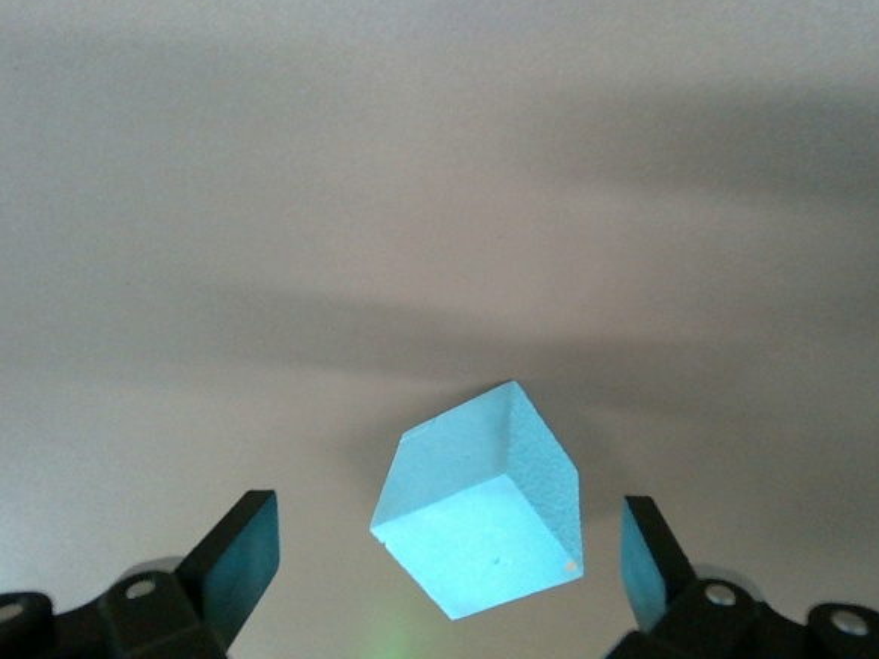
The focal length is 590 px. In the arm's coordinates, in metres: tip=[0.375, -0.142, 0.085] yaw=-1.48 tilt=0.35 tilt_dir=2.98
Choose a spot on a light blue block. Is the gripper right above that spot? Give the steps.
Light blue block: pixel (480, 502)
Where the gripper would land: (482, 357)
Error right in the picture: about 0.004 m
Error up in the picture: about -0.021 m
Picture right, in the arm's axes = (cos(yaw), sin(yaw)) = (cos(-1.48), sin(-1.48)) = (0.091, -0.996)
Picture up, in the arm's axes = (-sin(yaw), cos(yaw)) = (0.996, 0.091)
Move = error right * picture right + error up * picture up = 0.004 * (0.091, -0.996) + (-0.021) * (0.996, 0.091) = (-0.021, -0.006) m
Goal = tip + move = (0.375, -0.142) + (-0.021, -0.006) = (0.354, -0.148) m
Distance to move = sqrt((-0.021)^2 + (-0.006)^2) = 0.022 m
Lined up (within 0.02 m)? 0.022 >= 0.02, so no
